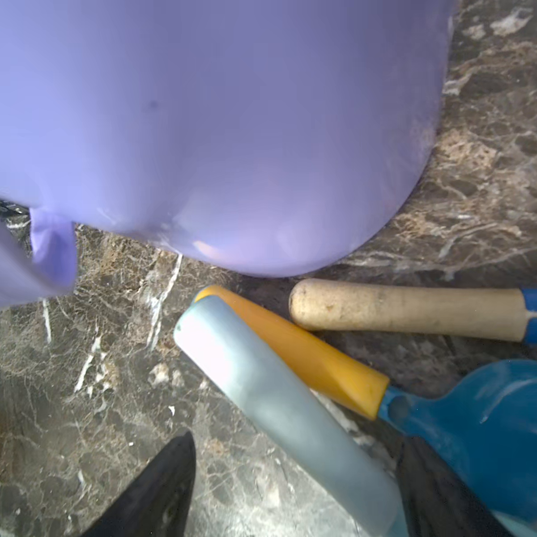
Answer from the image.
Prompt: How far away along the pointing direction is the blue spade located at [407, 307] from the gripper fingertips, in centimetres? A rough figure will do. Digits only.
Response: 4

Prompt: how far left-right is the rake located at [494, 419] relative to the hand
Give it in centimetres. A rough figure will do.
Response: right by 7

Prompt: Left or right of the claw is the blue spade located at [407, 307]?
Response: right

Prompt: Tool tip moves 3 cm along its heading. Still short of the rake located at [494, 419] afterwards? True or false?
Response: False

